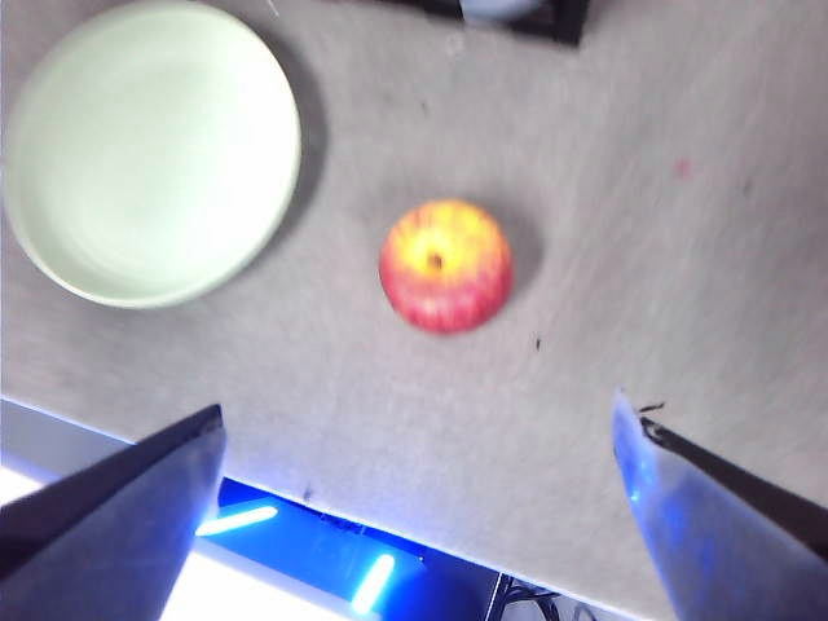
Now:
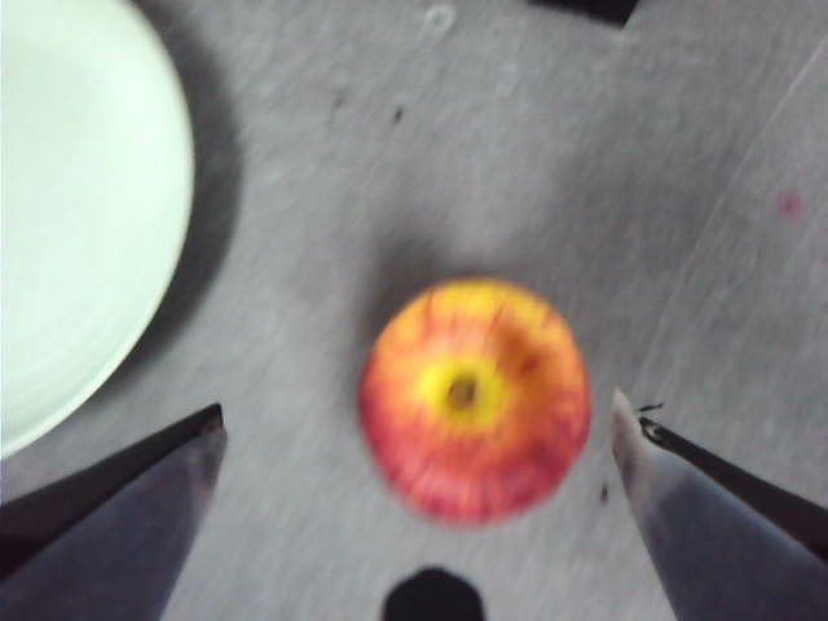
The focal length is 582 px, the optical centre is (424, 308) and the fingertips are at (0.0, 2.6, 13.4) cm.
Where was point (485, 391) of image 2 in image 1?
[446, 257]
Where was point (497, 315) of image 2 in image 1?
[454, 215]
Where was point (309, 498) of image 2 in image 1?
[358, 333]
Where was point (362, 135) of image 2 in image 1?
[401, 120]
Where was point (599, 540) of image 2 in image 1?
[532, 370]
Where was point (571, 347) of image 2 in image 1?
[495, 231]
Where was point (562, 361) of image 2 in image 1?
[489, 240]
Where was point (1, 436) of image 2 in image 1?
[183, 285]
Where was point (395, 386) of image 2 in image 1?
[395, 253]
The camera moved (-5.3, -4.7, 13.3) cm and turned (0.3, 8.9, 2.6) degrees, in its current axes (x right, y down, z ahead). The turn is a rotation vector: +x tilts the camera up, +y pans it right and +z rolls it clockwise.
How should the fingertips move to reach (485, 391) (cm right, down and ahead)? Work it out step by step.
Same point in image 1: (446, 257)
Lens distortion: small
Corrected for the turn = (446, 257) rotated by (-0.3, -8.9, -2.6) degrees = (353, 261)
Parallax in x = 353 - 485 = -132 px
Pixels from centre = 353 - 424 = -71 px
Depth = (focal length * move right - pixels from centre * move ahead) / parallax = (582 * (-5.3) - (-71) * 13.3) / (-132) = (-3084.6 - (-944.3)) / (-132) = -2140.3 / (-132) = 16.2 cm
Right of the camera = (x - centre x) * depth / focal length = (485 - 424) * 16.2 / 582 = 1.7 cm
Down from the camera = (y - centre y) * depth / focal length = (391 - 308) * 16.2 / 582 = 2.3 cm
Offset = (right, down, depth) - fingertips = (1.7, 2.3, 16.2) - (0.0, 2.6, 13.4) = (1.7, -0.3, 2.8) cm
Would closing now pinch that exact spot? no
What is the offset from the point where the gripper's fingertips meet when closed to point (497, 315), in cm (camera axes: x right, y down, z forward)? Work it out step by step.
Same point in image 1: (454, 215)
Lens distortion: small
Corrected for the turn = (454, 215) rotated by (-0.3, -8.9, -2.6) degrees = (359, 218)
Parallax in x = 359 - 497 = -138 px
Pixels from centre = 359 - 424 = -65 px
Depth = (focal length * move right - pixels from centre * move ahead) / parallax = (582 * (-5.3) - (-65) * 13.3) / (-138) = (-3084.6 - (-864.5)) / (-138) = -2220.1 / (-138) = 16.1 cm
Right of the camera = (x - centre x) * depth / focal length = (497 - 424) * 16.1 / 582 = 2.0 cm
Down from the camera = (y - centre y) * depth / focal length = (315 - 308) * 16.1 / 582 = 0.2 cm
Offset = (right, down, depth) - fingertips = (2.0, 0.2, 16.1) - (0.0, 2.6, 13.4) = (2.0, -2.4, 2.7) cm
Would closing now pinch that exact spot? no
